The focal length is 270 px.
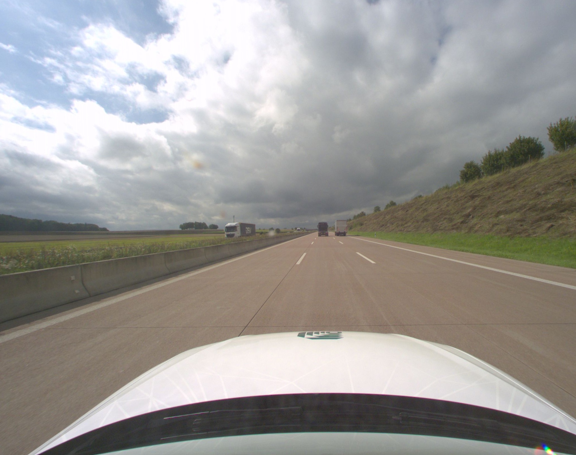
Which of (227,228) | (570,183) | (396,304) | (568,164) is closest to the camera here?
(396,304)

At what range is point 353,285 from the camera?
23.7 feet

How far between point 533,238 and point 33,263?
932 inches

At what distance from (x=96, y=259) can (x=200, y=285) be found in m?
2.87

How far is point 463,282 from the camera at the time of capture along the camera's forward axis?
695cm

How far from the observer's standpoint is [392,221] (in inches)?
2498

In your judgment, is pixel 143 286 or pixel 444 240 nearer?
pixel 143 286

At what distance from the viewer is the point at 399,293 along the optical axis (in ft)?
19.7

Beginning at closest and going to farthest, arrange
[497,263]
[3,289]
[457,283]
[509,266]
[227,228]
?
1. [3,289]
2. [457,283]
3. [509,266]
4. [497,263]
5. [227,228]

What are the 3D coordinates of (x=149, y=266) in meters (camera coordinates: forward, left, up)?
(9.85, 4.65, -1.33)

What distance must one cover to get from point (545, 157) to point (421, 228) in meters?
16.5

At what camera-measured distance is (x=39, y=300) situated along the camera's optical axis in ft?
20.1

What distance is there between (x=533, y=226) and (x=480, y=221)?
7.90 meters

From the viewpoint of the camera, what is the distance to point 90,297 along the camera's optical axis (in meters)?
7.12

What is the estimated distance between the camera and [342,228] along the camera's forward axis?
64.7 metres

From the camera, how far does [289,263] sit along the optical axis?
12.7 metres

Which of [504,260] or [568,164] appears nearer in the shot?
[504,260]

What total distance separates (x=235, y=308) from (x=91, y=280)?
175 inches

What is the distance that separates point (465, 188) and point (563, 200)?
27.1 metres

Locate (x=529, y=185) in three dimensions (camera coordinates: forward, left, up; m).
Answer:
(24.66, -24.18, 4.16)

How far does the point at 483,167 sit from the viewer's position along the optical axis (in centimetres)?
4458

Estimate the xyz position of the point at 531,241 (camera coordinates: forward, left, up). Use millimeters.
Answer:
(15999, -15800, -928)

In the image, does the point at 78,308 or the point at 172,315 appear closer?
the point at 172,315
